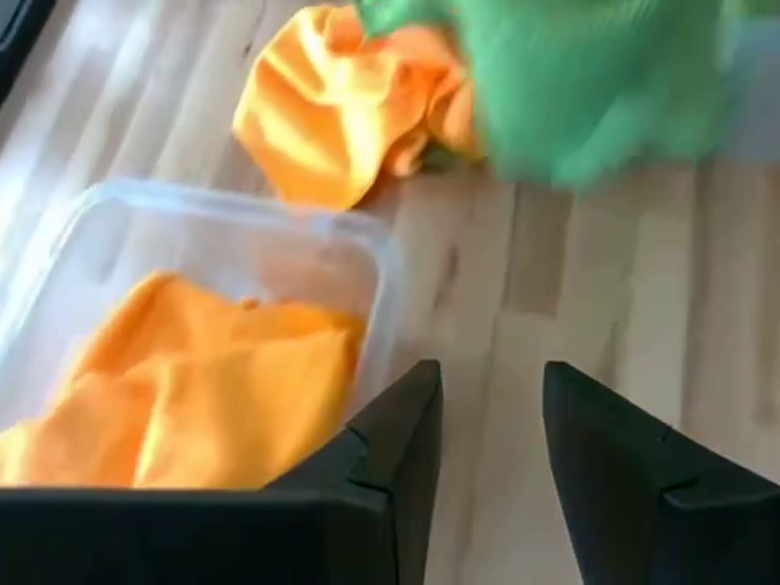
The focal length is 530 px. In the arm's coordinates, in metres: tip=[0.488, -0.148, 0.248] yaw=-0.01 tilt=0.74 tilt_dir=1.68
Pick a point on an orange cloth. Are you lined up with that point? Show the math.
Orange cloth: at (351, 98)
Going straight down, the gripper lands at: (512, 470)
Gap right in the picture ≈ -0.113 m
Gap up in the picture ≈ 0.278 m
Picture right, in the arm's axes = (cos(yaw), sin(yaw)) = (cos(-0.01), sin(-0.01)) = (1.000, -0.010)
Picture up, in the arm's axes = (-sin(yaw), cos(yaw)) = (0.010, 1.000)
Move = gap right × picture right + gap up × picture up = -0.113 × (1.000, -0.010) + 0.278 × (0.010, 1.000) = (-0.110, 0.279) m
Target = tip + move = (0.488, -0.148) + (-0.110, 0.279) = (0.378, 0.131) m
Distance to move = √((-0.110)² + 0.279²) = 0.300 m
Lined up (within 0.02 m)? 0.300 ≥ 0.02, so no
